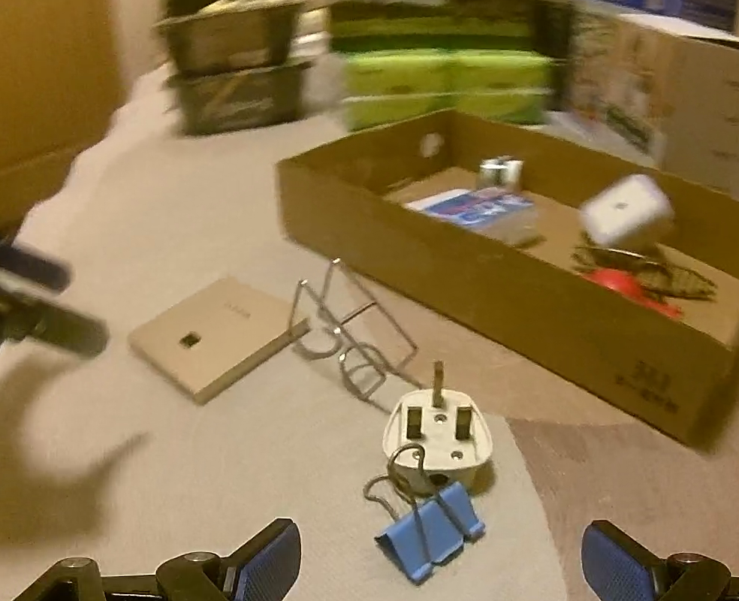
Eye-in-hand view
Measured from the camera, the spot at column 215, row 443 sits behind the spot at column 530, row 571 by 6.8 centimetres.
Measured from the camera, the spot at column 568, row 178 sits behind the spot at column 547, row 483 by 23.1 centimetres.
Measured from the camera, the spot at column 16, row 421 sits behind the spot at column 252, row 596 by 19.9 centimetres.
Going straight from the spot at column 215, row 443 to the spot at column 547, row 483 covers 16.4 centimetres.
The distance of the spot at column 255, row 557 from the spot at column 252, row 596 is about 0.8 centimetres.
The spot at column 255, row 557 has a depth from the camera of 9.7 centimetres.
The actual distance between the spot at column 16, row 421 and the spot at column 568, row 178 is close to 46.5 centimetres.
